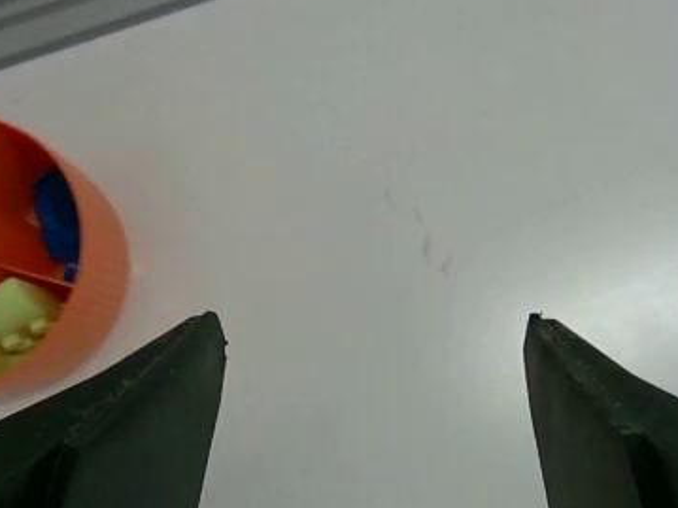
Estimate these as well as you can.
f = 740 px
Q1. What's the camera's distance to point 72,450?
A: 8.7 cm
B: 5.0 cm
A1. A: 8.7 cm

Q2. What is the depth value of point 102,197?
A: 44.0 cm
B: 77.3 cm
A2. A: 44.0 cm

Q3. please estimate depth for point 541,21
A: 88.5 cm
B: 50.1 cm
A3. B: 50.1 cm

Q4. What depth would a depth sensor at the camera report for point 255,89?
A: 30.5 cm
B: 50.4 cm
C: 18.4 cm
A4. B: 50.4 cm

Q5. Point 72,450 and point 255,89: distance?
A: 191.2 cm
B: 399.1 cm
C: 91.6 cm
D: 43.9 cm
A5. D: 43.9 cm

